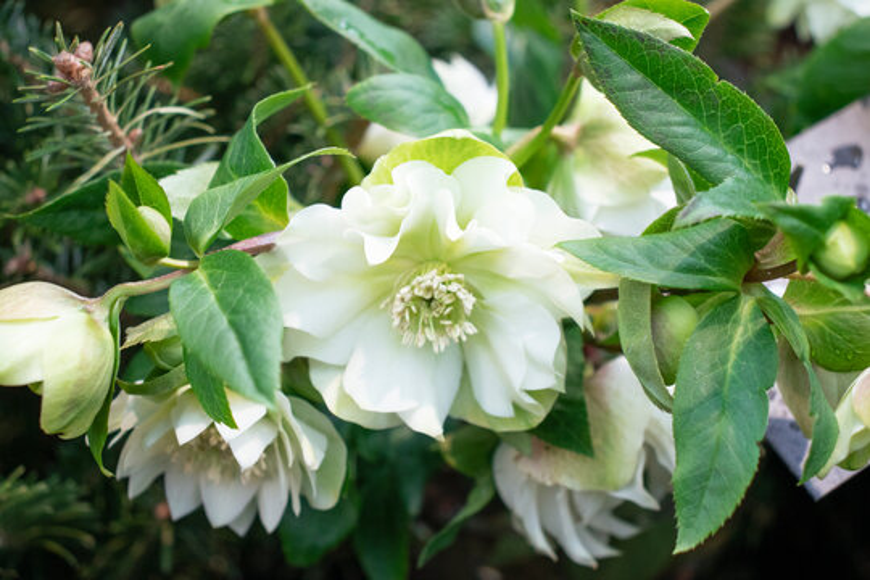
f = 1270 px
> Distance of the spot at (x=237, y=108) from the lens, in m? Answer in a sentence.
Relative to the camera, the spot at (x=237, y=108) sits at a depth of 0.403 metres.
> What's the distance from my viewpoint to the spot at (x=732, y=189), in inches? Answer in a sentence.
Along the camera's viewing axis, the spot at (x=732, y=189) is 9.5 inches out.
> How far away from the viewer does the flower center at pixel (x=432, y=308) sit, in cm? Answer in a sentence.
In camera coordinates, the flower center at pixel (x=432, y=308) has a depth of 27.0 centimetres.
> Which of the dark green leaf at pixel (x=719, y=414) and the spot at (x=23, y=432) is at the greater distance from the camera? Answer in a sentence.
Of the dark green leaf at pixel (x=719, y=414) and the spot at (x=23, y=432), the camera is farther from the spot at (x=23, y=432).
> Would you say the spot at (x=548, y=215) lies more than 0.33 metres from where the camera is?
no
